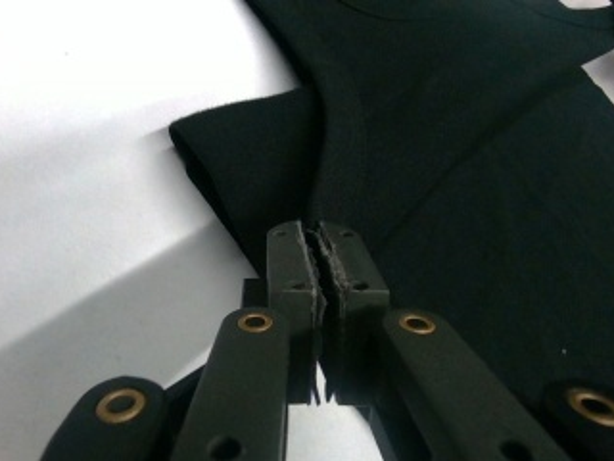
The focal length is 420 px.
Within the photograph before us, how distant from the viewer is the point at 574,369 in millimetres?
201

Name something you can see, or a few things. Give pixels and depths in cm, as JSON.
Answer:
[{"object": "black fabric", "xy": [461, 164], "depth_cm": 22.0}, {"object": "folded sleeve", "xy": [250, 164], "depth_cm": 14.4}]

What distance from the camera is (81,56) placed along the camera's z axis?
0.448 ft

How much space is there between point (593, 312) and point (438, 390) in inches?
8.48

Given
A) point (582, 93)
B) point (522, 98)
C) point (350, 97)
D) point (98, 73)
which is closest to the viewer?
point (98, 73)

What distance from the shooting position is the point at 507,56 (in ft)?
0.96

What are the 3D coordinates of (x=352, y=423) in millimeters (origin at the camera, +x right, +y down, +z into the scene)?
(14, 61, 132)

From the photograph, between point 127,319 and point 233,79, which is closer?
point 127,319

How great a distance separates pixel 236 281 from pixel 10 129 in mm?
82

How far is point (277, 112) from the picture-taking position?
166 millimetres

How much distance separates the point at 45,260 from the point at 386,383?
0.307 feet

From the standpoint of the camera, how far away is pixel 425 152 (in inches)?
8.17

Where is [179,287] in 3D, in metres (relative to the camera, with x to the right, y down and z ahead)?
(-0.039, 0.017, 0.124)

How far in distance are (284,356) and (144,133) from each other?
105mm

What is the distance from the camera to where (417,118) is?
8.50 inches

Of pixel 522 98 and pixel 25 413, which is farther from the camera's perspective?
pixel 522 98

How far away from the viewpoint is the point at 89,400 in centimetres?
5.4

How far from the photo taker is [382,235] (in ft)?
0.57
